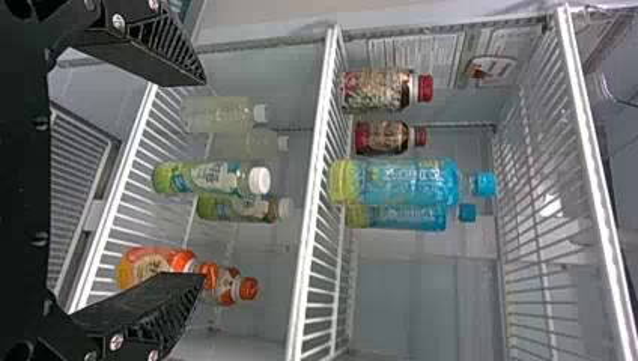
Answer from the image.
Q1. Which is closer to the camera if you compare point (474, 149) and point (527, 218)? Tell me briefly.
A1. Point (527, 218), by the look of it.

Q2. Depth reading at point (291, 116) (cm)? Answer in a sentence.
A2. It's roughly 72.4 cm from the lens.

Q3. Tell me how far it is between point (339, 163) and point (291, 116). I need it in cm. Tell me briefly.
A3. Best guess: 33.0 cm.

